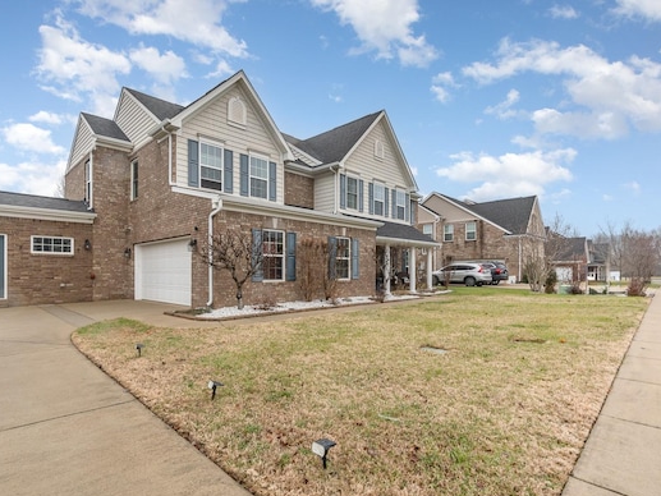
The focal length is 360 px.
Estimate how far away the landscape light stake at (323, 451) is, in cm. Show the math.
Endpoints: (334, 441), (323, 468)
Actual size ≈ 19.8 cm
Apparent size = √((334 - 323)² + (468 - 441)²) = 29 px
Depth = focal length × actual size / apparent size = 360 × 19.8 / 29 = 245.8 cm
